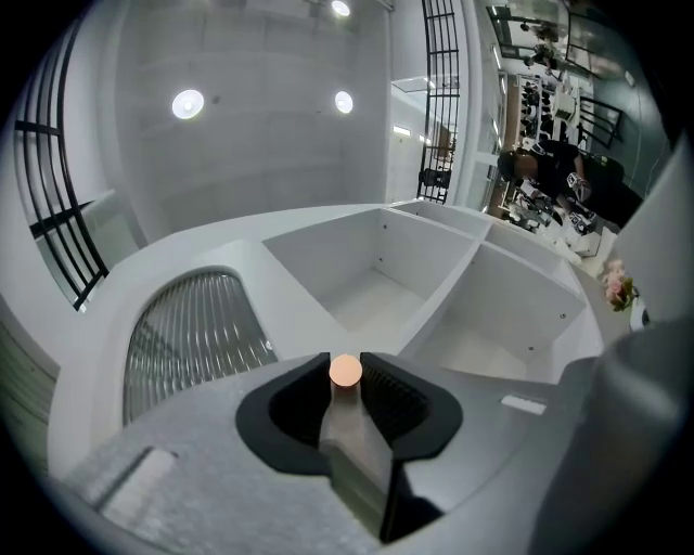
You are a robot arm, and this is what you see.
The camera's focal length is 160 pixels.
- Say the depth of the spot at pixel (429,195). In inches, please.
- Estimated at 171 in.
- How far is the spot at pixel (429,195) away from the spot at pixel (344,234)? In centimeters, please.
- Approximately 515 cm.
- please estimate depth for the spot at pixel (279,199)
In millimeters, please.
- I'd say 4032 mm.
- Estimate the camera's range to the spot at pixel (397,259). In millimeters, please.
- Estimated at 557 mm.
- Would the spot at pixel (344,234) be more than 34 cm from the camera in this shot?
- yes
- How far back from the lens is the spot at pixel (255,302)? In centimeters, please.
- The depth is 17 cm.
